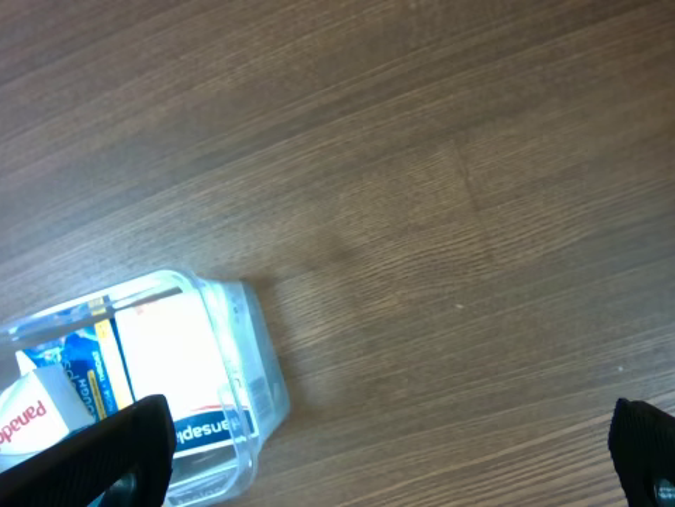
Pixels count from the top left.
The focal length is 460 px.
1. left shift needed to align gripper with the container at (184, 321)? (Y/N)
Y
